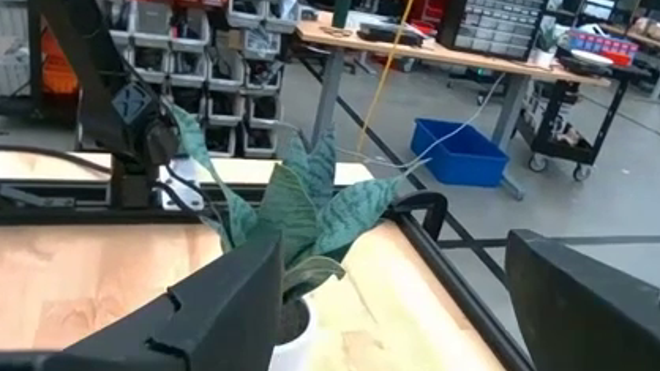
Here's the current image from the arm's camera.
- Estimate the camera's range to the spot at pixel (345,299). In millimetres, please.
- Approximately 572 millimetres
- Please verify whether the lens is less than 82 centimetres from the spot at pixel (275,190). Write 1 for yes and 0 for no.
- 1
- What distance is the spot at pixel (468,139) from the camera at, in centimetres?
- Approximately 300.8 centimetres
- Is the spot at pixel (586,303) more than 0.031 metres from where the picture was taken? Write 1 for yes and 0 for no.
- 1
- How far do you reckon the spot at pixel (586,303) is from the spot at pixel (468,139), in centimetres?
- Approximately 305.2 centimetres
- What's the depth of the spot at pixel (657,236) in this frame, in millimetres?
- Approximately 2718 millimetres
